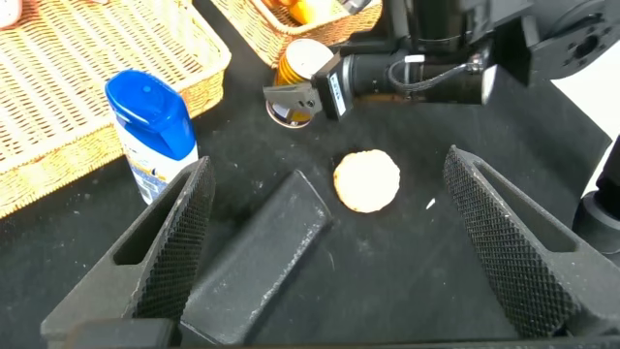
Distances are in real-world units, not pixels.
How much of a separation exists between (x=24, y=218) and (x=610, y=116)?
3.169ft

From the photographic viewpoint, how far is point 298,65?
1.098 feet

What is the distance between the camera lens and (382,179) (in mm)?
362

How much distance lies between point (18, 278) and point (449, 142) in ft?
1.748

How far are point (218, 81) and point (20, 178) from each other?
0.198m

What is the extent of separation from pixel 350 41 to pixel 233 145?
0.172m

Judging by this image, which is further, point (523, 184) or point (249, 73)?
point (523, 184)

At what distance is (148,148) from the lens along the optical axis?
7.74 inches

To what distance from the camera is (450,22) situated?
0.217m

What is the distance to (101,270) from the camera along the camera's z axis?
0.072m

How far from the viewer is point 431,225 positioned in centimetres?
41.1

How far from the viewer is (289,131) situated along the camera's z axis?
400mm

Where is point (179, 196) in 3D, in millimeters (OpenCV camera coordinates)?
(-38, 7, 95)

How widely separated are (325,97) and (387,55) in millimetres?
65

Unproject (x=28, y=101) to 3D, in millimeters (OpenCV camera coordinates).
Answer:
(-272, -71, 307)

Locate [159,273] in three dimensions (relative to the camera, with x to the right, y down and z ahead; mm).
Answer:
(-35, 25, 76)

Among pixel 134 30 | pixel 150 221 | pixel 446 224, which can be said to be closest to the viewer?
pixel 150 221

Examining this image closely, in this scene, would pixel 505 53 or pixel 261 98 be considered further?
pixel 261 98

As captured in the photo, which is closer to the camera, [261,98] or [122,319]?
[122,319]

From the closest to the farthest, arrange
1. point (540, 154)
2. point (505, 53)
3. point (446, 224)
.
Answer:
point (505, 53), point (446, 224), point (540, 154)

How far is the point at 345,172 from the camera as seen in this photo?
368 mm

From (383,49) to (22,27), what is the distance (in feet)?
1.248

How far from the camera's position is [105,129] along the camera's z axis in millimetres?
270
